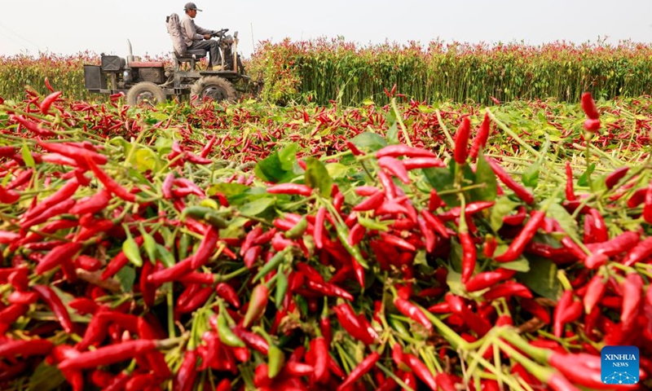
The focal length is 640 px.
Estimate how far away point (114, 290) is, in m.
0.675
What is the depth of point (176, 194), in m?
0.737
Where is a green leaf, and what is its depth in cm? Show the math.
Location: (484, 179)
Opposite edges: (481, 151), (485, 200)
Size in the image = sqrt((485 - 481)^2 + (200 - 151)^2) = 49 px
True size ≈ 5.2 cm
Distance from the camera = focal length * true size / size in the image = 640 * 5.2 / 49 = 67.9 cm
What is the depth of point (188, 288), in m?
0.683
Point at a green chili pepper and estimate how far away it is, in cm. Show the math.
Location: (348, 246)
Opposite edges: (335, 224), (366, 268)
Size in the image = sqrt((366 - 335)^2 + (268 - 224)^2) = 54 px
True size ≈ 5.6 cm
Distance from the camera = focal length * true size / size in the image = 640 * 5.6 / 54 = 66.4 cm
